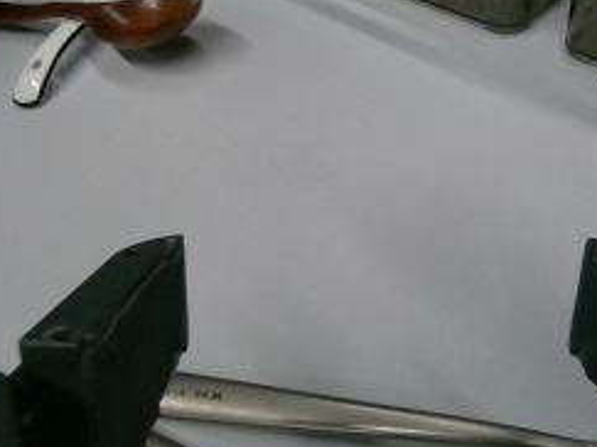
(1) Which has the lower depth value, the surface at 318,337 or the surface at 28,283?
Options: the surface at 318,337 | the surface at 28,283
Solution: the surface at 318,337
(2) How much distance separates the camera from the surface at 237,195?
Options: 19.3 centimeters | 12.8 centimeters
Solution: 19.3 centimeters
(3) What's the as-the-crow-flies distance from the surface at 450,143 to the surface at 28,283?
Options: 9.5 centimeters | 15.5 centimeters | 3.6 centimeters | 5.9 centimeters
Solution: 15.5 centimeters
(4) Tell me the distance from the camera to the surface at 82,77.
Options: 14.1 centimeters | 26.8 centimeters
Solution: 26.8 centimeters
(5) Which is more close to camera, the surface at 450,143 or the surface at 337,399?
Options: the surface at 450,143 | the surface at 337,399
Solution: the surface at 337,399
(6) Estimate the camera's range to the surface at 136,158.
Options: 45.8 centimeters | 21.9 centimeters
Solution: 21.9 centimeters
